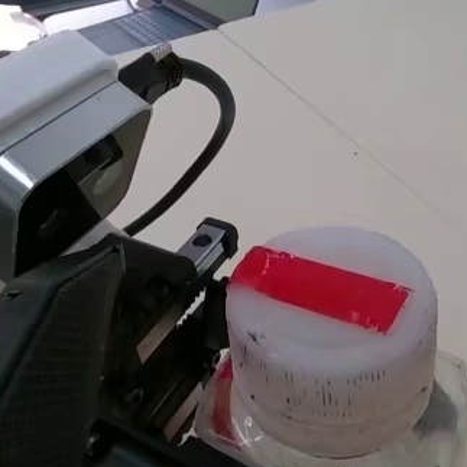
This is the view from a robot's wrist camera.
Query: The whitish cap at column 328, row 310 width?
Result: about 37 millimeters
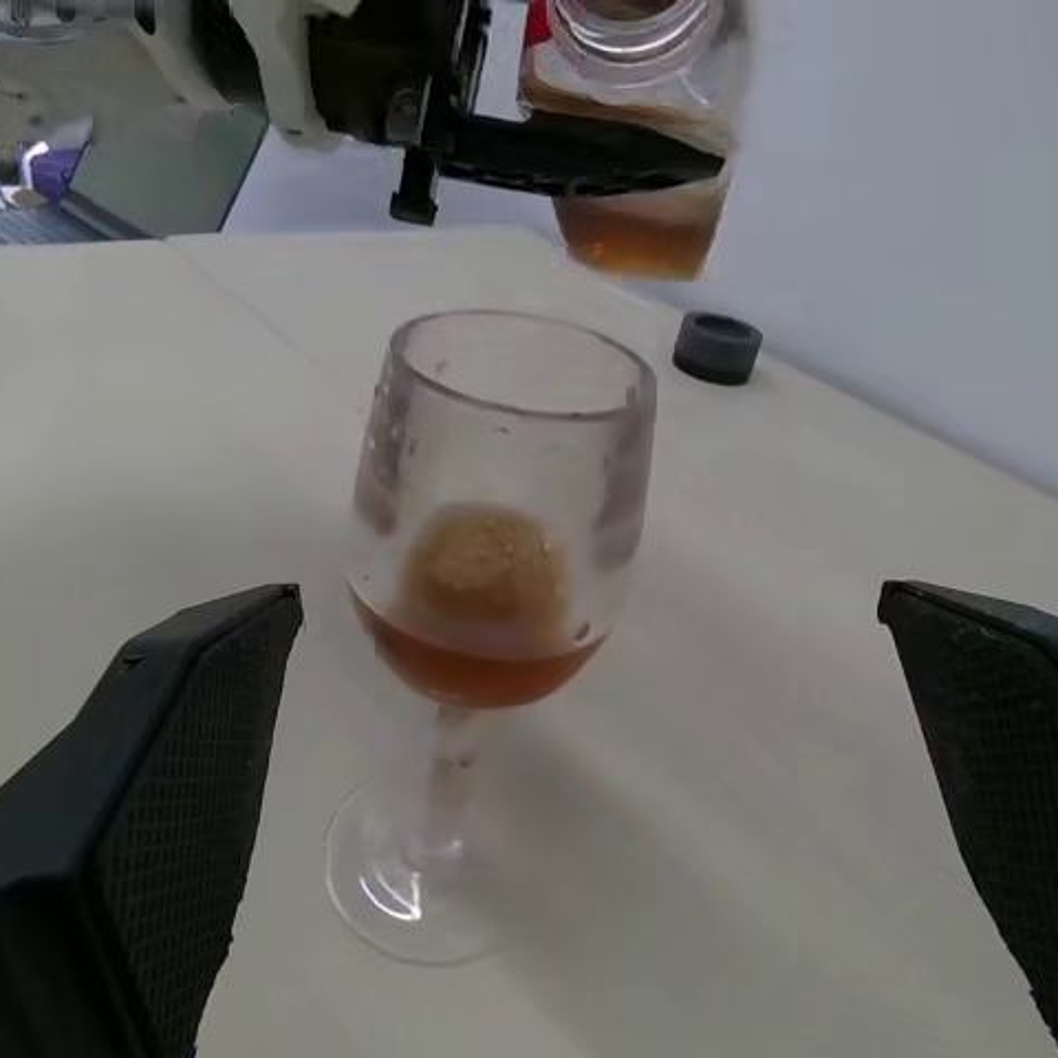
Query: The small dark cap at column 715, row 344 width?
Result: about 61 millimeters
